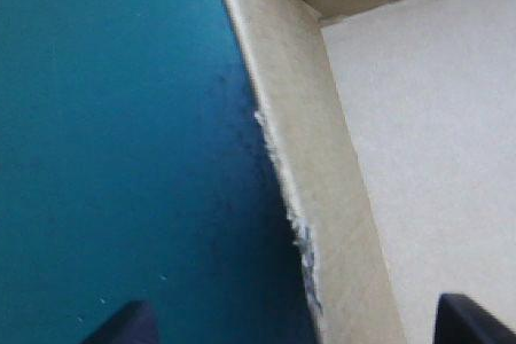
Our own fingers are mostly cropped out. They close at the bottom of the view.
Would the hand remain short of the box at (460, 94) following a 0.11 meters forward move along its axis? Yes or no?
Yes
What left-right shift would put the TCP in line with the box at (460, 94)? Report lengths in m. Digits only. Positive means right.
0.076
If I want the jaws centered on the box at (460, 94) vertically in the wrist view, how far up or down do I go? Report lengths in m. Digits only. Count up as positive.
0.021
